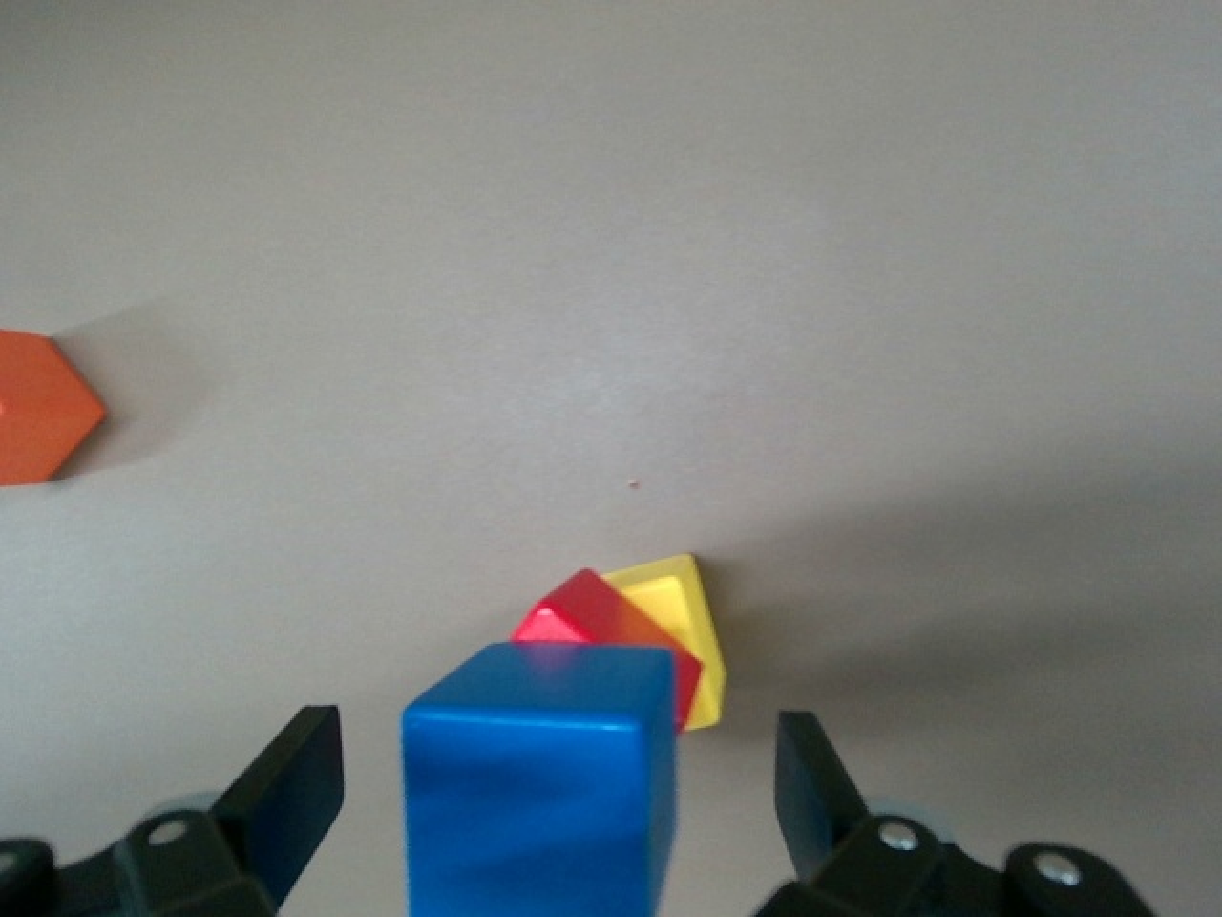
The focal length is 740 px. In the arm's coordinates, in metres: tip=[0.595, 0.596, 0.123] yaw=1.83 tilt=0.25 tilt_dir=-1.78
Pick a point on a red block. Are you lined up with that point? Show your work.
Red block: at (583, 610)
Going straight down, the gripper lands at: (567, 730)
Gap right in the picture ≈ -0.008 m (measured parallel to the ground, though from here the point appears right of the landing spot)
Gap up in the picture ≈ 0.018 m
Picture right, in the arm's axes = (cos(yaw), sin(yaw)) = (cos(1.83), sin(1.83)) = (-0.256, 0.967)
Picture up, in the arm's axes = (-sin(yaw), cos(yaw)) = (-0.967, -0.256)
Move = gap right × picture right + gap up × picture up = -0.008 × (-0.256, 0.967) + 0.018 × (-0.967, -0.256) = (-0.015, -0.012) m
New position = tip + move = (0.595, 0.596) + (-0.015, -0.012) = (0.580, 0.584) m
Length of the move = √((-0.015)² + (-0.012)²) = 0.019 m
Lined up (within 0.02 m)? 0.019 < 0.02, so yes
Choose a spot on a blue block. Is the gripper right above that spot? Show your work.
Blue block: at (541, 746)
Going straight down, the gripper lands at: (567, 730)
Gap right in the picture ≈ 0.002 m
Gap up in the picture ≈ 0.006 m (measured parallel to the ground, though from here the point appears below the landing spot)
Picture right, in the arm's axes = (cos(yaw), sin(yaw)) = (cos(1.83), sin(1.83)) = (-0.256, 0.967)
Picture up, in the arm's axes = (-sin(yaw), cos(yaw)) = (-0.967, -0.256)
Move = gap right × picture right + gap up × picture up = 0.002 × (-0.256, 0.967) + 0.006 × (-0.967, -0.256) = (-0.006, 0.000) m
New position = tip + move = (0.595, 0.596) + (-0.006, 0.000) = (0.589, 0.596) m
Length of the move = √((-0.006)² + 0.000²) = 0.006 m
Lined up (within 0.02 m)? 0.006 < 0.02, so yes
